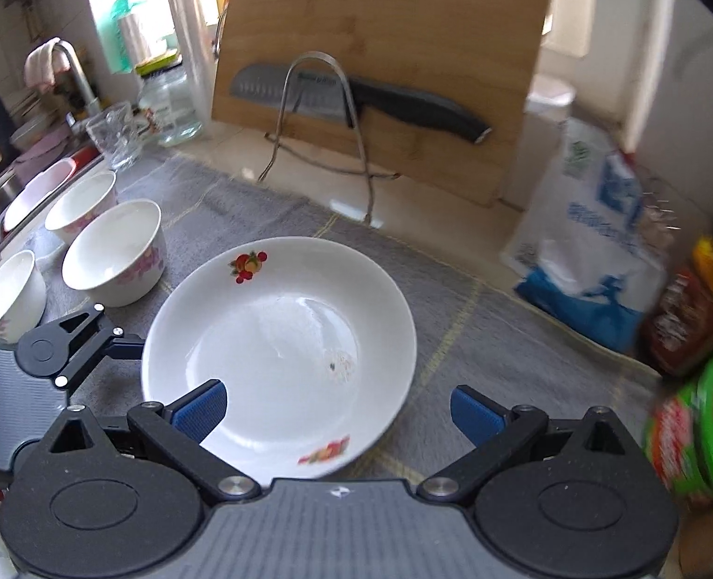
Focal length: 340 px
depth at the point at 231,217 - 32.2 centimetres
the point at 537,329 or the point at 415,357 farther away - the point at 537,329
line length the point at 537,329 to the point at 231,217 - 29.2 centimetres
the point at 84,437 depth estimate - 6.1 centimetres
closest to lens, the point at 204,425 or the point at 209,221 - the point at 204,425
